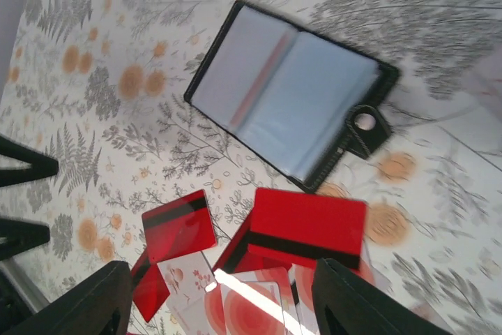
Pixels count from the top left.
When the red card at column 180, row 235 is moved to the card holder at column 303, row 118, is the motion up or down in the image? up
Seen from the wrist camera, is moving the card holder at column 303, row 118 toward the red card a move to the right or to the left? left
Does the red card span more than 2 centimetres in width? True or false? true
